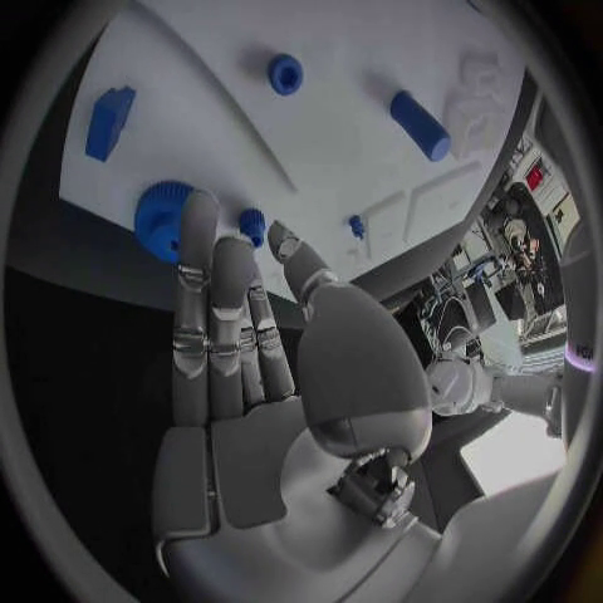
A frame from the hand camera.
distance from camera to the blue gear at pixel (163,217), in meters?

It's 0.082 m away.

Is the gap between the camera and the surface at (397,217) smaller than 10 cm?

no

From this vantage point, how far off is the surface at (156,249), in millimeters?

Roughly 94 mm.

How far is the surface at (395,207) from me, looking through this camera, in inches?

6.2 in, roughly.

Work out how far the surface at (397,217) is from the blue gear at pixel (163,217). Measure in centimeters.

Somewhere around 23.1 cm.

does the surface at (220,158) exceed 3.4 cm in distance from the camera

yes

